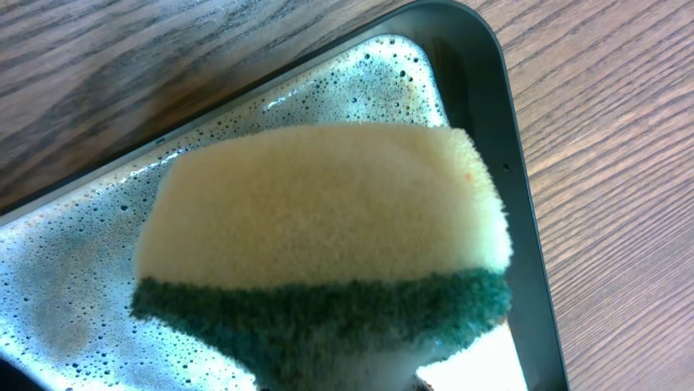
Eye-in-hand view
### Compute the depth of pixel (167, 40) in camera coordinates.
Its depth is about 4.4 inches.

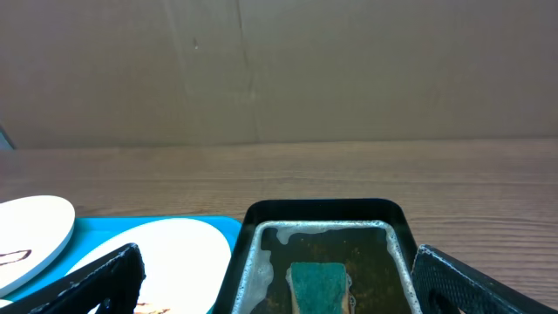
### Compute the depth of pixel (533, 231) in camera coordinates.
Its depth is about 13.0 inches.

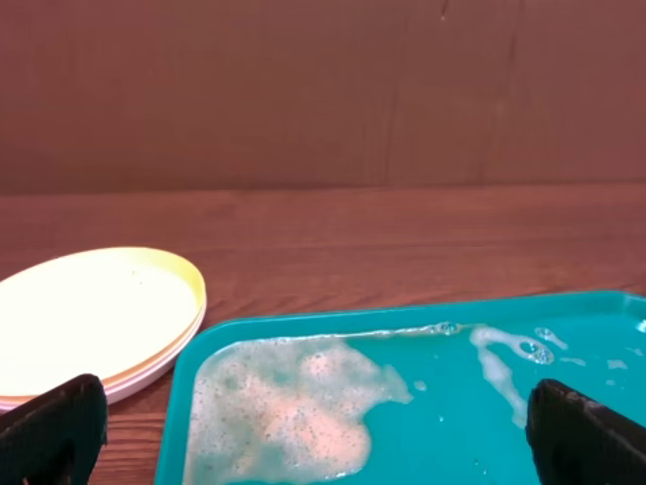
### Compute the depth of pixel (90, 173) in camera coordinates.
Its depth is about 23.9 inches.

